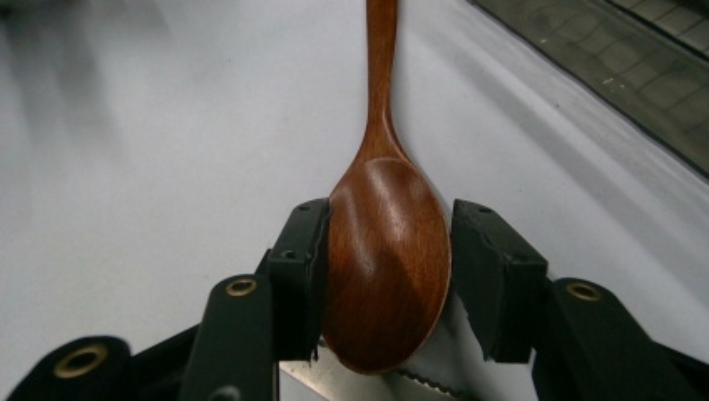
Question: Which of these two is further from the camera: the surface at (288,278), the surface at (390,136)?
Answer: That's the surface at (390,136).

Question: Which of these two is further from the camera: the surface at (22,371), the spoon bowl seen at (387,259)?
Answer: That's the surface at (22,371).

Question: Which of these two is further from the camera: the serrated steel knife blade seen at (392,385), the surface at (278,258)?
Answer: That's the serrated steel knife blade seen at (392,385).

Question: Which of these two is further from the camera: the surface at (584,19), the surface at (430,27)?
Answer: That's the surface at (430,27).

